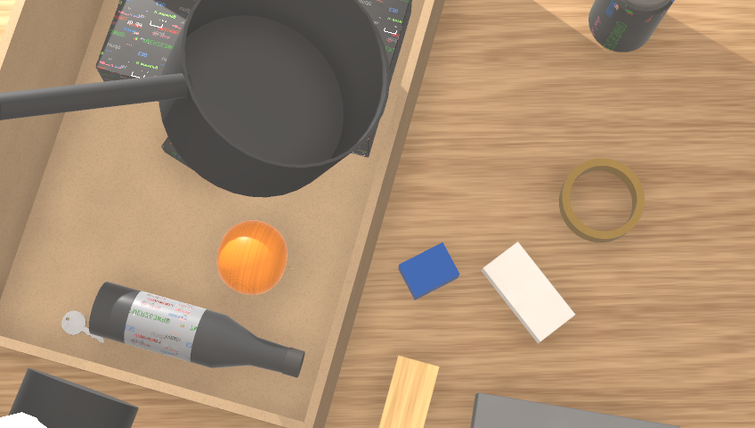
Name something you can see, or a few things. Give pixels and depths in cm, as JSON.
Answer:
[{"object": "pot", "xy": [253, 91], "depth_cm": 117.0}, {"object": "box", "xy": [528, 292], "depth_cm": 129.7}]

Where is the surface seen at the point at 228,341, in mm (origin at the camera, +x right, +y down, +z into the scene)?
(-160, 136, 1249)

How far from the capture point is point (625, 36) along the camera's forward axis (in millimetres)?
1320

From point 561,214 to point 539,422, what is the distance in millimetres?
242

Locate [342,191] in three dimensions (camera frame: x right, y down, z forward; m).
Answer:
(-0.040, -0.026, 1.340)

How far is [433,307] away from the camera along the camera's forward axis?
131.6 cm

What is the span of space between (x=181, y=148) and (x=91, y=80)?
30.6 centimetres

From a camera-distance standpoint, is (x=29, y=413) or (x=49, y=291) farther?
(x=49, y=291)

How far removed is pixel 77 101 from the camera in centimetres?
96.9

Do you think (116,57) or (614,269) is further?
(614,269)

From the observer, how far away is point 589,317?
1.31m

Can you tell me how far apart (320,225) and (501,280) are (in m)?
0.22

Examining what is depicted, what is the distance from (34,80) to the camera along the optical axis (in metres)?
1.24

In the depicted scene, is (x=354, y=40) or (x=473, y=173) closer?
(x=354, y=40)

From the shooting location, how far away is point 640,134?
53.45 inches

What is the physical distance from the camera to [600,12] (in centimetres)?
131.8

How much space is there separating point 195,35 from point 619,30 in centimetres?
47.9

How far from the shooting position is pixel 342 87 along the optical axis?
1.20 meters
